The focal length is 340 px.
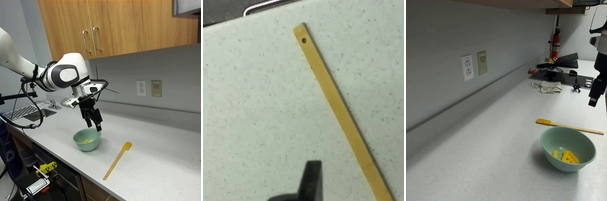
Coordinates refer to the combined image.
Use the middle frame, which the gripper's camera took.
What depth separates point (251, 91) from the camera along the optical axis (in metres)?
0.375

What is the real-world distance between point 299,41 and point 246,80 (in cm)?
7.4

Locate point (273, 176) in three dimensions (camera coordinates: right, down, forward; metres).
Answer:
(-0.034, 0.088, 0.401)

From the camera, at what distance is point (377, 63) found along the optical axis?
0.332m

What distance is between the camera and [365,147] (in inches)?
14.02

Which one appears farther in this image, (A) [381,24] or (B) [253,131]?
(B) [253,131]

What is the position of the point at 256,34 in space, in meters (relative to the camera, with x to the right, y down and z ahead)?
(-0.046, -0.065, 0.354)

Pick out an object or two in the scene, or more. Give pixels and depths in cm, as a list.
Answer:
- spatula (353, 136): 35.6 cm

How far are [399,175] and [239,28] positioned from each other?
0.745 feet

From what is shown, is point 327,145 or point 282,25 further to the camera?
point 327,145

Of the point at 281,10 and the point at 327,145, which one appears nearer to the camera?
the point at 281,10

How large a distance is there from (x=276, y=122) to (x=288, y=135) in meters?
0.019

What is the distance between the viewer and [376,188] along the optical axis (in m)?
0.368

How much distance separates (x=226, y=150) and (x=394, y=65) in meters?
0.213

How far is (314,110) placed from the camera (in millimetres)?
363

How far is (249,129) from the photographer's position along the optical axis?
0.389 meters

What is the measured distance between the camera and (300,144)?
0.379 metres

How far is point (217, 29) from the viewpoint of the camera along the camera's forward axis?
14.31 inches
